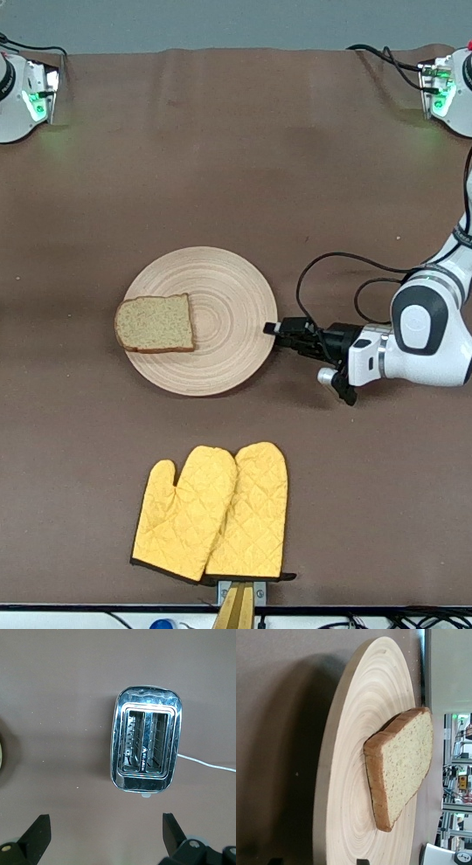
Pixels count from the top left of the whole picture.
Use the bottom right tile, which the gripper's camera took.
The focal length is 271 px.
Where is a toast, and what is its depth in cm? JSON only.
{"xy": [401, 765], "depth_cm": 30.7}
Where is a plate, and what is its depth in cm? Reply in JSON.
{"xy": [344, 821], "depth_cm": 24.2}
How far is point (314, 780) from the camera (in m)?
0.219
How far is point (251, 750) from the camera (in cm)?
15.5
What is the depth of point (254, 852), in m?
0.162
